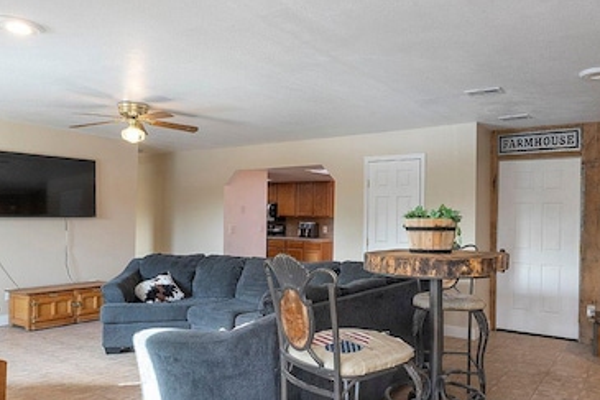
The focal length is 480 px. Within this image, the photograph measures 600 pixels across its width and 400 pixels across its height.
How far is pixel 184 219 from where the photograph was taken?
305 inches

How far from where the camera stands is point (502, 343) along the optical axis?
183 inches

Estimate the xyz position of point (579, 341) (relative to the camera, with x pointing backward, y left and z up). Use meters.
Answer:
(-4.66, -2.92, -1.48)

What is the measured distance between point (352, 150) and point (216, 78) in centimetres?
256

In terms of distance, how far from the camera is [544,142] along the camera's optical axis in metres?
4.90

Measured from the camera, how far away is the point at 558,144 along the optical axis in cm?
481

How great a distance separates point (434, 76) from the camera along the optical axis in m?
3.38

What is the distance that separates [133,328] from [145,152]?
164 inches

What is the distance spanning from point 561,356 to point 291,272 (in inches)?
142

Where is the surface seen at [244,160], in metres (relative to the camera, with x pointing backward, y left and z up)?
(-6.99, 0.76, 0.56)

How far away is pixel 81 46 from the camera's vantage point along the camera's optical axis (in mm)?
3101

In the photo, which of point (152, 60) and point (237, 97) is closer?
point (152, 60)

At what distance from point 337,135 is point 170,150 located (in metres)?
3.03

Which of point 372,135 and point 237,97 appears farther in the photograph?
point 372,135

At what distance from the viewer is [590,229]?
463cm

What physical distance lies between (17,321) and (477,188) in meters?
5.10

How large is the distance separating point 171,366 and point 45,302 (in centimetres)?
358

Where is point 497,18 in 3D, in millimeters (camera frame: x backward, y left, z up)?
(-2367, -1011, 921)

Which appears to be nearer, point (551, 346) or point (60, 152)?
point (551, 346)

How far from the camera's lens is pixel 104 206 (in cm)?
663

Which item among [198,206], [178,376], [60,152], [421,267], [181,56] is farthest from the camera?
[198,206]

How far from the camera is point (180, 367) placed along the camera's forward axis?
245cm

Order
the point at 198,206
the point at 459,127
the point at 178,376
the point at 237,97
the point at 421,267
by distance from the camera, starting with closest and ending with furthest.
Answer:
the point at 421,267 < the point at 178,376 < the point at 237,97 < the point at 459,127 < the point at 198,206
